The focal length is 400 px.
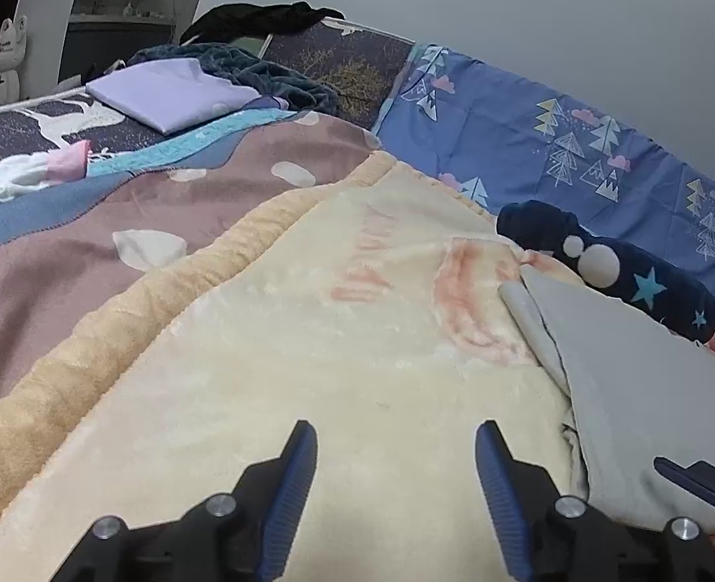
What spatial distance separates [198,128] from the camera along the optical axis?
0.58 metres

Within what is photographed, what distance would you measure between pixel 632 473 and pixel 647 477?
0.01 metres

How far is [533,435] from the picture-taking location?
0.20m

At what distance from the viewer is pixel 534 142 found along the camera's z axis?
3.429ft

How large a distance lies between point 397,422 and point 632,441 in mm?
155

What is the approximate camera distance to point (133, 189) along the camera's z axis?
1.209 ft

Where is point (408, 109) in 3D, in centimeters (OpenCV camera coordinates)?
(13.4, -51.8, 106.1)

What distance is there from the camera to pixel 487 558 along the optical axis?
13.5 cm

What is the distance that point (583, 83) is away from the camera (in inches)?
42.57

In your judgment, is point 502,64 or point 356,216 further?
point 502,64

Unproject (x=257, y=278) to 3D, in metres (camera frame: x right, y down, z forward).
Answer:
(-0.076, -0.010, 0.299)

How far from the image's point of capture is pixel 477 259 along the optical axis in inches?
15.55

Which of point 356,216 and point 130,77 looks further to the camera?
point 130,77

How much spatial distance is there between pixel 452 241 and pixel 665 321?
0.34 metres

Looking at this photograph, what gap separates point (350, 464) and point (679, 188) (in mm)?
1388

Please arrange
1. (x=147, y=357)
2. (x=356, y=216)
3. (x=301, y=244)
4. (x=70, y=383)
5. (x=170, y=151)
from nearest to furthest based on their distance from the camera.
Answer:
1. (x=70, y=383)
2. (x=147, y=357)
3. (x=301, y=244)
4. (x=356, y=216)
5. (x=170, y=151)

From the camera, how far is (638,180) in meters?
1.00

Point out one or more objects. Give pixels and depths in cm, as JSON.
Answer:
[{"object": "cream blanket", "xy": [330, 370], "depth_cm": 22.2}]
